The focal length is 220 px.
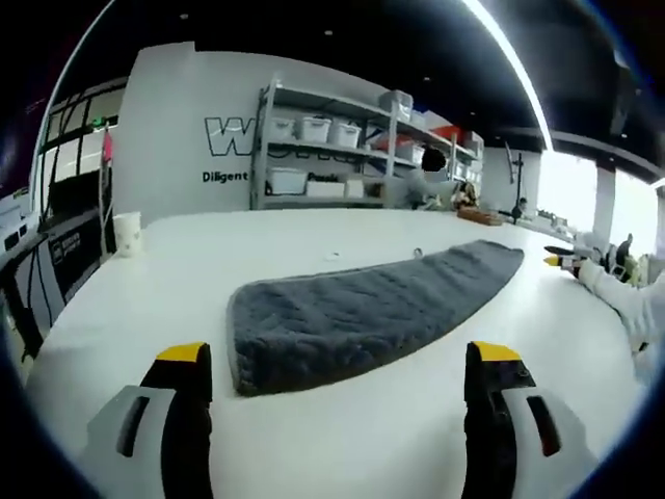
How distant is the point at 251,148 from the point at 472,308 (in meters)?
2.584

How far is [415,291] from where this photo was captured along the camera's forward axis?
10.54 inches

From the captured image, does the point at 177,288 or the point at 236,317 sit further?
the point at 177,288

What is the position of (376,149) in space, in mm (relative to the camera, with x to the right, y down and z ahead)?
(594, -1490, 3006)

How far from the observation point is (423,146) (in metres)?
3.544

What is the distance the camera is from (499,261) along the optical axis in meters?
0.402

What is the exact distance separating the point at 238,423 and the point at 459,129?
584.4 cm

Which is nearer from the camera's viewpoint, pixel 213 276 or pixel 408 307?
pixel 408 307

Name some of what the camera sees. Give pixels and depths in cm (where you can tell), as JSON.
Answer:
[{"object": "white wall bearing large lettering", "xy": [232, 137], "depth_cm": 204.0}, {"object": "white table", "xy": [312, 448]}]

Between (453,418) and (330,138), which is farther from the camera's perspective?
(330,138)

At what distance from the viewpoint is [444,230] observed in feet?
2.534

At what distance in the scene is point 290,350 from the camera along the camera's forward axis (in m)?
0.135

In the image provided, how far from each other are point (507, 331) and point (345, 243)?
1.203 ft

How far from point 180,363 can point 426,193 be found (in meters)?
1.744

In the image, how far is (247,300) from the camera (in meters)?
0.214

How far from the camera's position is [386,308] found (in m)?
0.227

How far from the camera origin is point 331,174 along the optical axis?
9.291 feet

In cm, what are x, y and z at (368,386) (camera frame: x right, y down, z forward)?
(2.3, 9.8, 13.6)
